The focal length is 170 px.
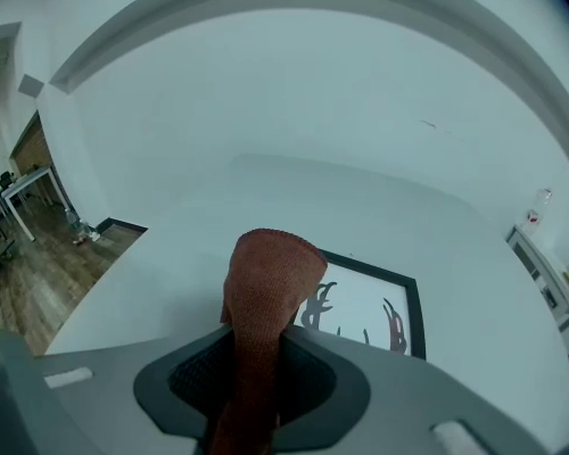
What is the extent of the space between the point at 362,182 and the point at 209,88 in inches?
26.98

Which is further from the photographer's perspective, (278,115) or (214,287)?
(278,115)

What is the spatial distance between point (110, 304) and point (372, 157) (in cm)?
83.2

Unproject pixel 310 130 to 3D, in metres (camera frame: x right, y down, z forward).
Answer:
(0.104, -0.373, 0.623)

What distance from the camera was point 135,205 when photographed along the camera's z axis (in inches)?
38.66

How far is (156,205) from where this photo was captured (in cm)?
95.4

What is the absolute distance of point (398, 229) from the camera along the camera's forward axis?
319mm

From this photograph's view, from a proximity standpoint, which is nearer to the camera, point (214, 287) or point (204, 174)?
point (214, 287)

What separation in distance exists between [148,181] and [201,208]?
90.3 centimetres

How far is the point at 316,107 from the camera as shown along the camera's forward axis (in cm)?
57.2

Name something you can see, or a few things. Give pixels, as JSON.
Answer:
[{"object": "cloth", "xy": [266, 286]}]

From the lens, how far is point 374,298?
0.185 metres

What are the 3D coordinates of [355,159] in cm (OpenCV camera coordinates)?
(28.4, -26.8, 65.2)

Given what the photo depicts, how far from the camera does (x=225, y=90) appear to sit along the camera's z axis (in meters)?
0.565

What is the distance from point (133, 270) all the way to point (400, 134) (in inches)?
33.72

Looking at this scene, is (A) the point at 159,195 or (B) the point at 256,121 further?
(A) the point at 159,195

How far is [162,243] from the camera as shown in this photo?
22.2cm

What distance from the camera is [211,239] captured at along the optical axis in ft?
0.796
